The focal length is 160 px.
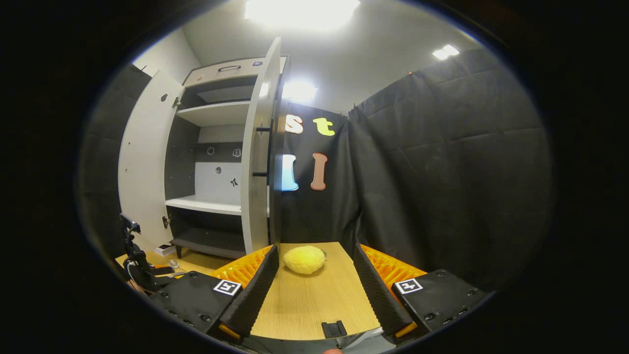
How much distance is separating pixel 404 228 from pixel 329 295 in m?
0.623

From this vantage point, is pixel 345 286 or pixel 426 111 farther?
pixel 426 111

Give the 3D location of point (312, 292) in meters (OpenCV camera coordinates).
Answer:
(-0.011, 0.495, 0.471)

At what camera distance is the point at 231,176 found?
0.785 m

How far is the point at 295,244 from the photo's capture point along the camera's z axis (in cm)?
100.0

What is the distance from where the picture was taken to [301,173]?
108.3 centimetres

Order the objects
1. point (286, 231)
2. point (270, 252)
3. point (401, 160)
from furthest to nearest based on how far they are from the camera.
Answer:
point (286, 231), point (401, 160), point (270, 252)

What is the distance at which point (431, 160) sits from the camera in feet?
2.184

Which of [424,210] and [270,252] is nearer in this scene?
[270,252]

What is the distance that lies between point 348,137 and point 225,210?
1.200m

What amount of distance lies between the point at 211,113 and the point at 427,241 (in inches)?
52.40

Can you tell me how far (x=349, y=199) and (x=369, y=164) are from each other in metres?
0.337

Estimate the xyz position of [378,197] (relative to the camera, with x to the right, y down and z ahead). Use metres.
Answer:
(0.435, 0.134, 1.020)

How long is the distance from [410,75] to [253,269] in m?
1.253

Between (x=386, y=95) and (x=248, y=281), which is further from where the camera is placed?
(x=386, y=95)

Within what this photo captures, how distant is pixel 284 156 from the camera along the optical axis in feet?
3.230

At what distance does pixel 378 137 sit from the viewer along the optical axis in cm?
104.4

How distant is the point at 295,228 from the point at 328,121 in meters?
1.058

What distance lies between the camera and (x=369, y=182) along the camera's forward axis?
3.608 ft

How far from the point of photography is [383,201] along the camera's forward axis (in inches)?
38.68

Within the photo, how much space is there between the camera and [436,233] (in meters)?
0.597

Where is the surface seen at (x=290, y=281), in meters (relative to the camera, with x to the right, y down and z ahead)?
(-0.104, 0.487, 0.535)

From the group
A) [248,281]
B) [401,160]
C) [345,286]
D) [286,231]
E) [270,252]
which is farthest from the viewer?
[286,231]
